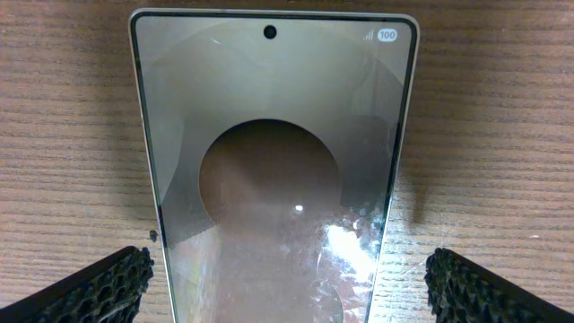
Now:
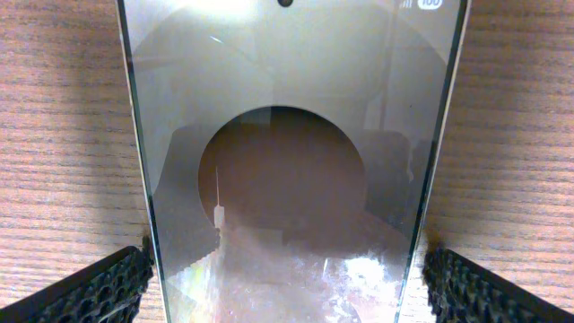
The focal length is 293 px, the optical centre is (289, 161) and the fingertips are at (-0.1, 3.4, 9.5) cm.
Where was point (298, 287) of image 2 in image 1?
[286, 271]
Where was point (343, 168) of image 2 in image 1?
[322, 170]
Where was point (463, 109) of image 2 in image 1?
[423, 119]
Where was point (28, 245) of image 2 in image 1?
[48, 239]
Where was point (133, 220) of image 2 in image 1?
[142, 216]
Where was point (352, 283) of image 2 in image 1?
[331, 266]
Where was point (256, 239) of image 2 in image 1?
[249, 230]
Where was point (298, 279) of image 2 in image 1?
[285, 264]
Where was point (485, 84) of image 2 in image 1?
[440, 98]
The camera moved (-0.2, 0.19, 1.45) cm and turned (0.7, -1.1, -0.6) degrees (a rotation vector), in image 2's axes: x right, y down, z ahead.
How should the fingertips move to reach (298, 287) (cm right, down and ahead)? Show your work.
Match in image 1: (286, 271)
Lens distortion: small
Without the rotation = (286, 271) rotated by (-0.7, 1.1, 0.6) degrees = (290, 275)
Parallax in y = 275 - 287 = -12 px
Pixels from centre = 275 - 161 = 114 px
Depth = (focal length * move down - pixels from centre * move ahead) / parallax = (293 * 0.19 - 114 * 1.45) / (-12) = (55.67 - 165.3) / (-12) = -109.63 / (-12) = 9.1 cm
Right of the camera = (x - centre x) * depth / focal length = (298 - 289) * 9.1 / 293 = 0.3 cm
Down from the camera = (y - centre y) * depth / focal length = (287 - 161) * 9.1 / 293 = 3.9 cm
From the fingertips = (right, down, depth) - fingertips = (0.3, 3.9, 9.1) - (-0.1, 3.4, 9.5) = (0.4, 0.5, -0.4) cm
Between the fingers? yes
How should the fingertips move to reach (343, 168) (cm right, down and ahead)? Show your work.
Match in image 1: (322, 170)
Lens distortion: small
Without the rotation = (322, 170) rotated by (-0.7, 1.1, 0.6) degrees = (328, 174)
Parallax in x = 328 - 343 = -15 px
Pixels from centre = 328 - 289 = 39 px
Depth = (focal length * move right - pixels from centre * move ahead) / parallax = (293 * (-0.2) - 39 * 1.45) / (-15) = (-58.6 - 56.55) / (-15) = -115.15 / (-15) = 7.7 cm
Right of the camera = (x - centre x) * depth / focal length = (343 - 289) * 7.7 / 293 = 1.4 cm
Down from the camera = (y - centre y) * depth / focal length = (168 - 161) * 7.7 / 293 = 0.2 cm
From the fingertips = (right, down, depth) - fingertips = (1.4, 0.2, 7.7) - (-0.1, 3.4, 9.5) = (1.5, -3.2, -1.8) cm
Between the fingers? no
